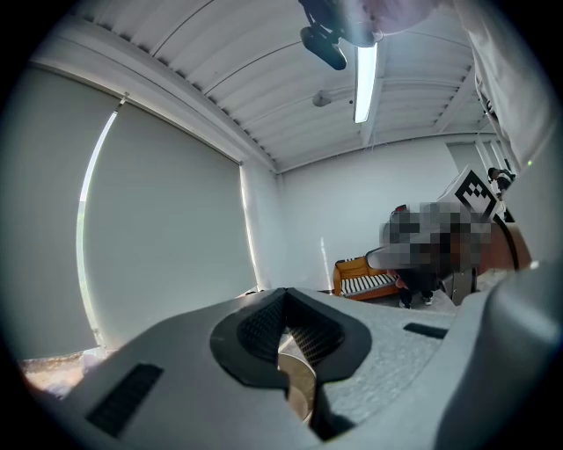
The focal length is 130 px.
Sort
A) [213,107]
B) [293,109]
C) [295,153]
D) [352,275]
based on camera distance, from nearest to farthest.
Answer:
[213,107] → [293,109] → [352,275] → [295,153]

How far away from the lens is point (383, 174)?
217.2 cm

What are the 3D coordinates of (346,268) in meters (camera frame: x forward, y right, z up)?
(2.185, 1.148, -0.808)

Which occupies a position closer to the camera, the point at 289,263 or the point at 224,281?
the point at 224,281

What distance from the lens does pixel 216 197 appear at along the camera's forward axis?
4.867ft

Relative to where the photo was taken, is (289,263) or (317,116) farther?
(289,263)

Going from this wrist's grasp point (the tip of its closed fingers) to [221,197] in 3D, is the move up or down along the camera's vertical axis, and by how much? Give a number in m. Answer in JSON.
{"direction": "up", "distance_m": 0.384}

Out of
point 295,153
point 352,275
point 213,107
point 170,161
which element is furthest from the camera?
point 295,153

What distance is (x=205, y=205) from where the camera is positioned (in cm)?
131.0

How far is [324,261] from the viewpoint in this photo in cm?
254.1

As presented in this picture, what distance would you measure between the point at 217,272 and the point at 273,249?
978 mm

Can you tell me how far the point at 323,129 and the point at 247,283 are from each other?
8.910ft

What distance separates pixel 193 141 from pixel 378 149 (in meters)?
3.244

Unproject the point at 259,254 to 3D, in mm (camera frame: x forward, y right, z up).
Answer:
(1860, -320, -442)

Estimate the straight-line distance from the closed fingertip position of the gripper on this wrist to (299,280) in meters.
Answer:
2.843

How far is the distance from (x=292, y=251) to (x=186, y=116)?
9.071 ft

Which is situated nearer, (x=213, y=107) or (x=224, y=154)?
(x=213, y=107)

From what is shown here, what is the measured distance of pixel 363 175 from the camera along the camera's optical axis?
2322 millimetres

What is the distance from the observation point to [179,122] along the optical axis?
0.997m

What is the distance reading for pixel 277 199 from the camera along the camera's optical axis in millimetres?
2733

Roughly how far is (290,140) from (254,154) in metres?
0.702

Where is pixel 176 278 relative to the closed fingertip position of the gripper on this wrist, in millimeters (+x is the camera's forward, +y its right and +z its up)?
(759, -872, -392)

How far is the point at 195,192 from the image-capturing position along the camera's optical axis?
3.971 ft

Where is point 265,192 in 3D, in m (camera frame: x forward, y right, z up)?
(2.263, -0.297, 0.539)

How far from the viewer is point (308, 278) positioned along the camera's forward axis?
103.35 inches

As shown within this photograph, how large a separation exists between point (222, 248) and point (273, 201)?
54.57 inches

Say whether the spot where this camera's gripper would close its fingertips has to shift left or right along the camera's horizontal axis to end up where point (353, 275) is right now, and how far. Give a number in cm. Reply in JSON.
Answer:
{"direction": "right", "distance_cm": 121.8}
